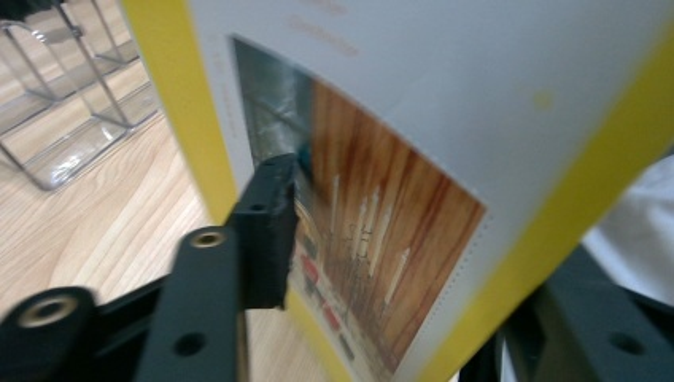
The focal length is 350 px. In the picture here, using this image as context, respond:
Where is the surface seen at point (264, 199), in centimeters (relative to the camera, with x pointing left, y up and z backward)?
(1.7, -0.2, -8.3)

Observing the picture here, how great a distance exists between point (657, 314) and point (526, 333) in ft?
0.069

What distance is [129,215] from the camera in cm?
24.2

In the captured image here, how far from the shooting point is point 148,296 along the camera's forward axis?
0.227 feet

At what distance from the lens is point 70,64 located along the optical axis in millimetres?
262

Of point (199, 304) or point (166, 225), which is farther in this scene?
point (166, 225)

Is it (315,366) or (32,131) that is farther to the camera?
(32,131)

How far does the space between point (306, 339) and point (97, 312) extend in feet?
0.459

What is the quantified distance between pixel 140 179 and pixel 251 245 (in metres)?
0.231

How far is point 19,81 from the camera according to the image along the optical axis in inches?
13.02

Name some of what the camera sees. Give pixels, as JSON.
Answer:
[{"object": "book", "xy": [445, 120]}]

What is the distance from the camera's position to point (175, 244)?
0.747 ft

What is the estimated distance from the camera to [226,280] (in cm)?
6.3

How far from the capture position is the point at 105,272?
0.214 metres

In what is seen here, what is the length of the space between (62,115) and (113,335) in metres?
0.345

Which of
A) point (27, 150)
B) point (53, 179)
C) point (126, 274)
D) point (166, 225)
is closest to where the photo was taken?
point (126, 274)

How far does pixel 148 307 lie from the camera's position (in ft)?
0.227

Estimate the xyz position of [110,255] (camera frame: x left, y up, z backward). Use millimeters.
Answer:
(147, -41, -221)
